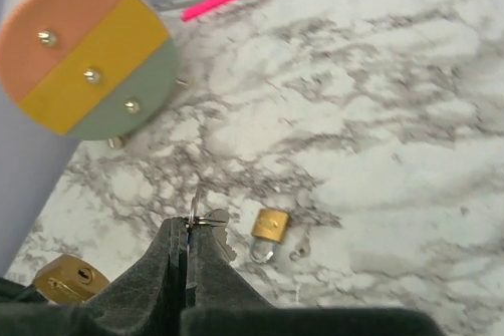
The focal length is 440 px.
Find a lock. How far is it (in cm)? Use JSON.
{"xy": [273, 218], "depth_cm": 45.6}
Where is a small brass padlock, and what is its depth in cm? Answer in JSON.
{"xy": [69, 282], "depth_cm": 20.6}
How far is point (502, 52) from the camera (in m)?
0.40
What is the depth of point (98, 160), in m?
0.74
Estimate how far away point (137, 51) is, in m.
0.59
